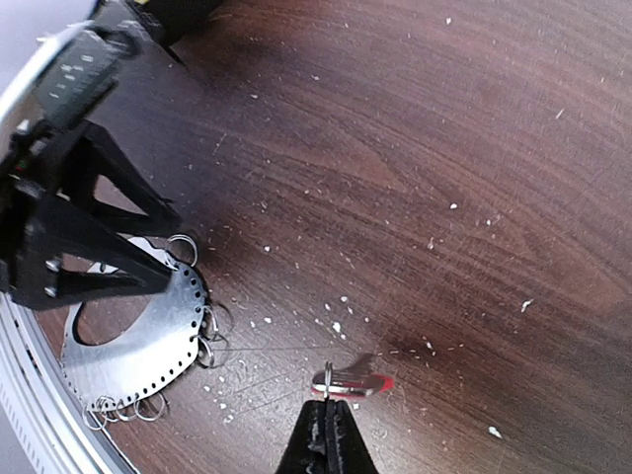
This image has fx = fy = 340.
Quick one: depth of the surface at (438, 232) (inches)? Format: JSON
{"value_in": 6.8}

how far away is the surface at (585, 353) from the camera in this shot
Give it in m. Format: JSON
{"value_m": 0.133}

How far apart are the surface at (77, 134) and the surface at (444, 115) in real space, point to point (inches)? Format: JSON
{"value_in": 8.4}

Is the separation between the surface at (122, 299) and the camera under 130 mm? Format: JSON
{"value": false}

